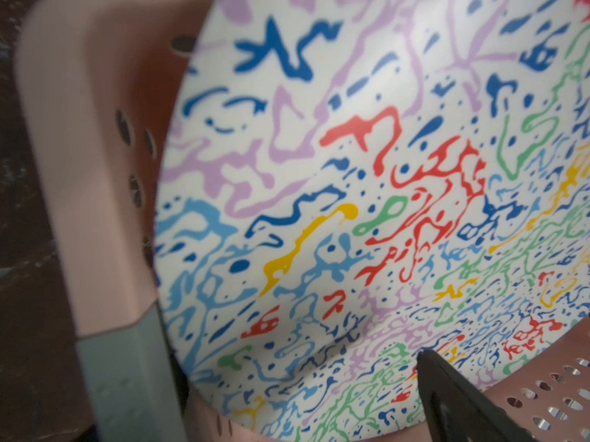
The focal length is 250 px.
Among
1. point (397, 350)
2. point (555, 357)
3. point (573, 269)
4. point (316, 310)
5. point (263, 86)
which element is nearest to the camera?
point (263, 86)

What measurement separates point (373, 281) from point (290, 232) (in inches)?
1.60

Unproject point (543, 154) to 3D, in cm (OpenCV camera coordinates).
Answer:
(9.0, -2.3, 8.6)

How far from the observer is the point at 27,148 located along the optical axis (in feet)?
0.376

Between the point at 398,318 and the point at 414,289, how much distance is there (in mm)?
15

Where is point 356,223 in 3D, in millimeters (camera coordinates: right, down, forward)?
(19, 1, 77)

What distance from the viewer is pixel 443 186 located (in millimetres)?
80

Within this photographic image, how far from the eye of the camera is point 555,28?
61mm

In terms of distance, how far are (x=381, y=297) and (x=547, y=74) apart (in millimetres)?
82

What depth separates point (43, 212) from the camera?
0.117m

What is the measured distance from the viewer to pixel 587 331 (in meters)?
0.169

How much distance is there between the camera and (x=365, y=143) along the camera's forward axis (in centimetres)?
6.6

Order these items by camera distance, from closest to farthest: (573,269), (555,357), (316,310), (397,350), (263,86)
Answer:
(263,86)
(316,310)
(397,350)
(573,269)
(555,357)

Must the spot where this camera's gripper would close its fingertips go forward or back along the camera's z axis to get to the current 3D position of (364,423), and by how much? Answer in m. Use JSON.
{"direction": "forward", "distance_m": 0.041}

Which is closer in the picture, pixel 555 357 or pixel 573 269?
pixel 573 269

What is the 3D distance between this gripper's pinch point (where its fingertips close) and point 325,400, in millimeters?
37

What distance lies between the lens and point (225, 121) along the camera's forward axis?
5.2 cm

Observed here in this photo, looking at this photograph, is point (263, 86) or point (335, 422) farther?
point (335, 422)

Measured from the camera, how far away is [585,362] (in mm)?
161

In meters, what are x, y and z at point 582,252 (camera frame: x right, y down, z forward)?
(0.159, 0.016, 0.132)

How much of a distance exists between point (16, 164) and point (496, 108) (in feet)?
0.612

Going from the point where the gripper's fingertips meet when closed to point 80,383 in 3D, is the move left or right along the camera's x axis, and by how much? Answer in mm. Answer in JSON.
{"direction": "left", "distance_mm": 107}

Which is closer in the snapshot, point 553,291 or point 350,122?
point 350,122

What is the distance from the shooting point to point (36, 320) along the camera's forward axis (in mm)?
119

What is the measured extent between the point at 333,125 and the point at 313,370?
0.091 meters

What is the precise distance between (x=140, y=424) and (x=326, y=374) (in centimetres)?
7.3

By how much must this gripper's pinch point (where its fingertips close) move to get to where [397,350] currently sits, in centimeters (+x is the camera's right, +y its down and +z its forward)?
(4.6, 0.8, 2.2)
